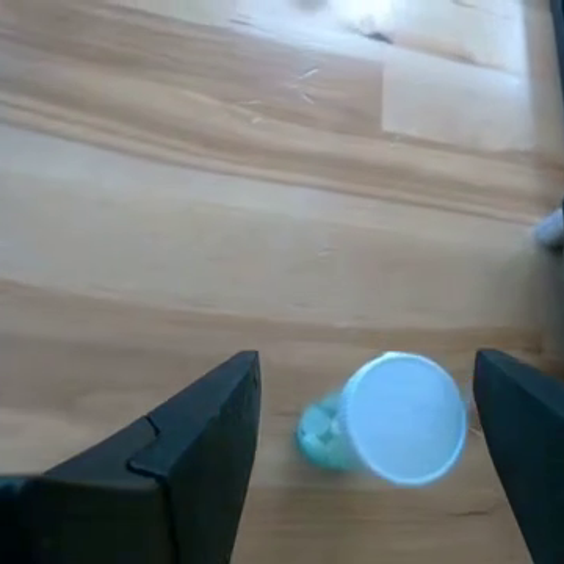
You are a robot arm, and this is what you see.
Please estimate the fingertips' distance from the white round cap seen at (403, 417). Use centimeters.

1 cm

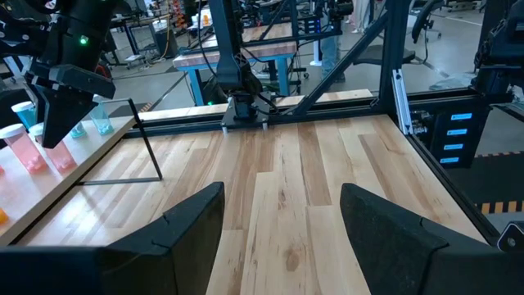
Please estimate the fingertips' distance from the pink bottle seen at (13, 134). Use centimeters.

39 cm

